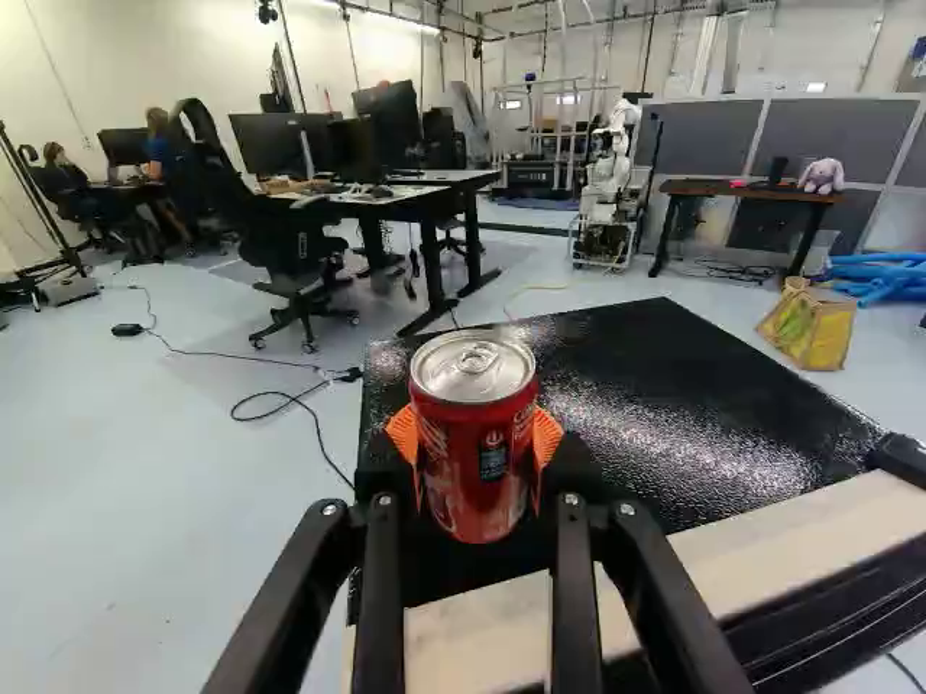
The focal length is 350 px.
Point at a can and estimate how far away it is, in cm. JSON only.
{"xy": [475, 469], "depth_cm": 15.2}
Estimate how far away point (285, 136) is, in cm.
209.1
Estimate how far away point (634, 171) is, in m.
2.774
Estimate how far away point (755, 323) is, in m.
2.082
